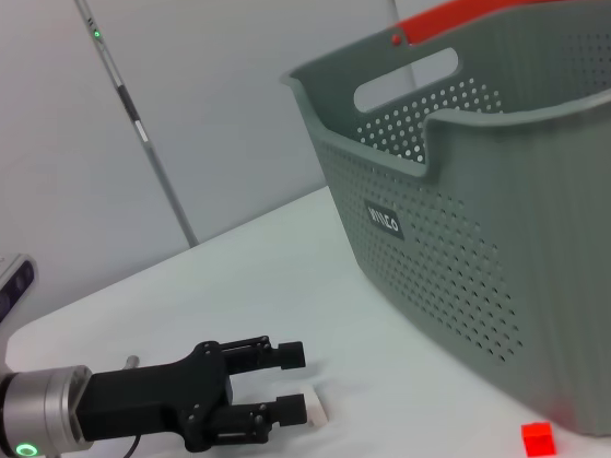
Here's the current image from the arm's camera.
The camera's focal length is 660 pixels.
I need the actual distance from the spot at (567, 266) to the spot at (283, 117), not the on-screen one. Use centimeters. 59.4 centimetres
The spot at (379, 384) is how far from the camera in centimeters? 48.2 centimetres
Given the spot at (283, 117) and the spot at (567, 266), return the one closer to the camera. the spot at (567, 266)
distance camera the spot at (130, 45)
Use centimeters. 77.3 centimetres
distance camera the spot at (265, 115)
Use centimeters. 85.2 centimetres
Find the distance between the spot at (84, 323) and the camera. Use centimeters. 76.3 centimetres
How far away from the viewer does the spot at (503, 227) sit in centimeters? 32.5 centimetres
